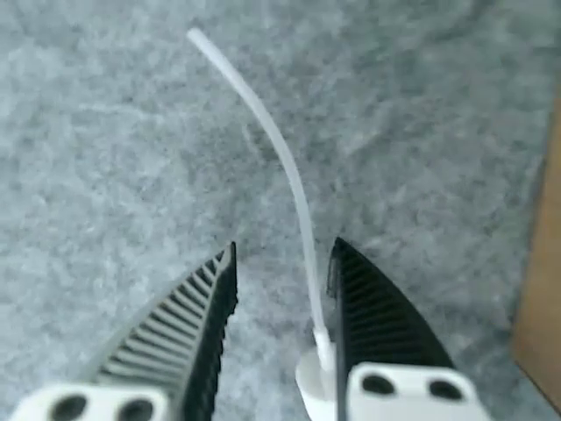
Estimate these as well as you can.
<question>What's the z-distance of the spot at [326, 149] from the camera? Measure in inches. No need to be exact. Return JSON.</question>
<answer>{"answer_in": 5}</answer>
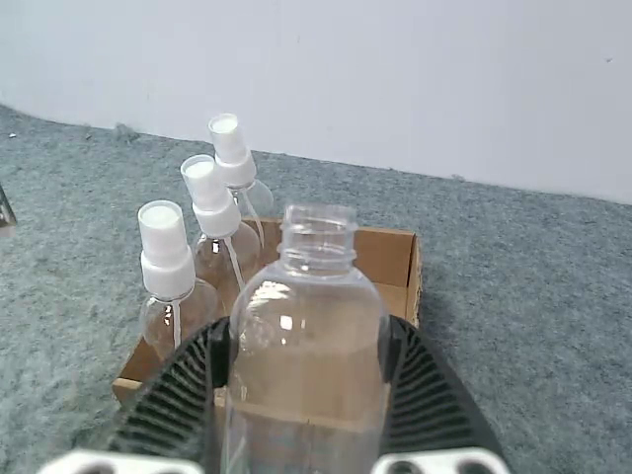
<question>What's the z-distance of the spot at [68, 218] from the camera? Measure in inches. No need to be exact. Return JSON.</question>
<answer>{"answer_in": 17}</answer>
